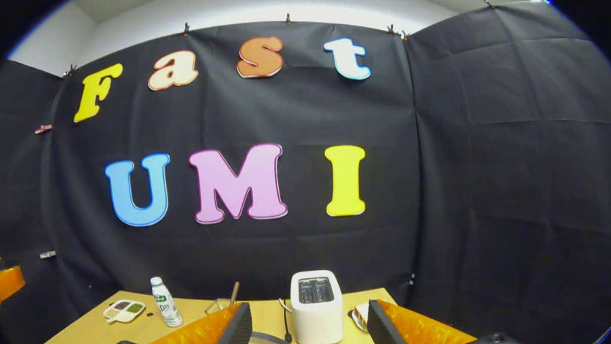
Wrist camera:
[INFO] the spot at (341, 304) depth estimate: 0.455 metres
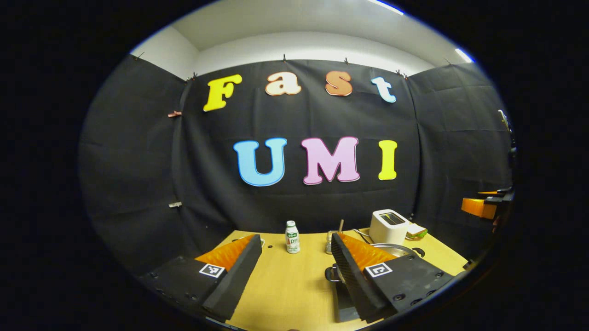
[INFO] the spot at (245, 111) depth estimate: 0.867 metres
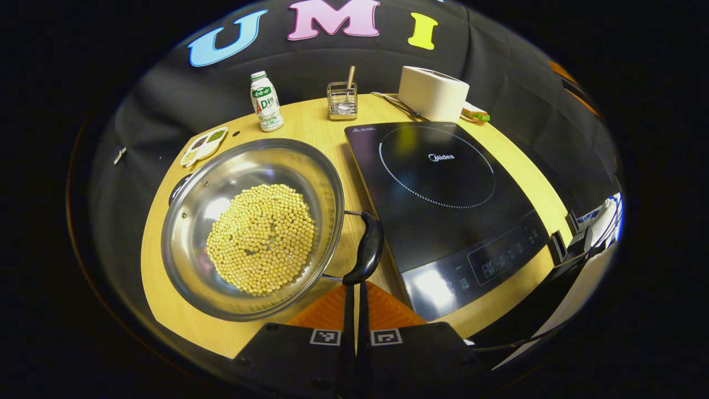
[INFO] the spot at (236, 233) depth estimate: 0.215 metres
